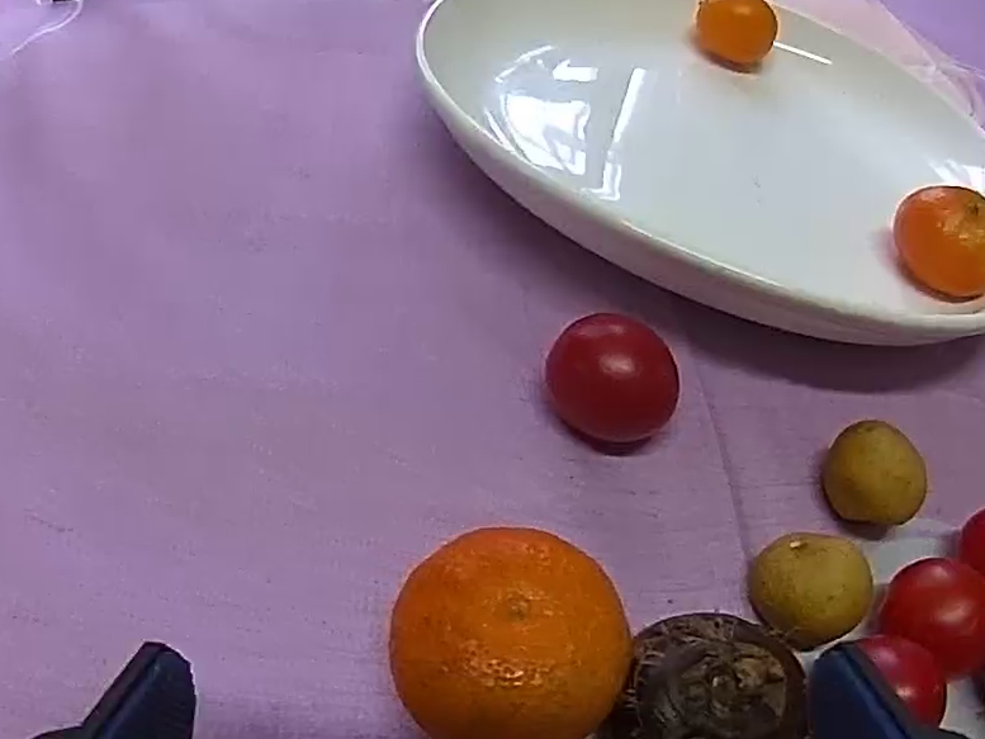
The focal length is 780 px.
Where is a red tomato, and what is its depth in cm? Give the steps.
Pixel: (611, 374)
Edge pixels: (545, 379), (678, 379)
Size in the image = 678 − 545 = 133 px
Real size ≈ 3.2 cm
Depth = focal length × real size ÷ size in the image = 780 × 3.2 ÷ 133 = 18.8 cm
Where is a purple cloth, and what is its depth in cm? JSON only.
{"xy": [76, 334], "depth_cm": 18.8}
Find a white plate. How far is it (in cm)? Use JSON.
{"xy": [752, 197], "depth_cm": 26.2}
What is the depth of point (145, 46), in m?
0.281
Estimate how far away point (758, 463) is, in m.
0.196
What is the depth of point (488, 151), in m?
0.204
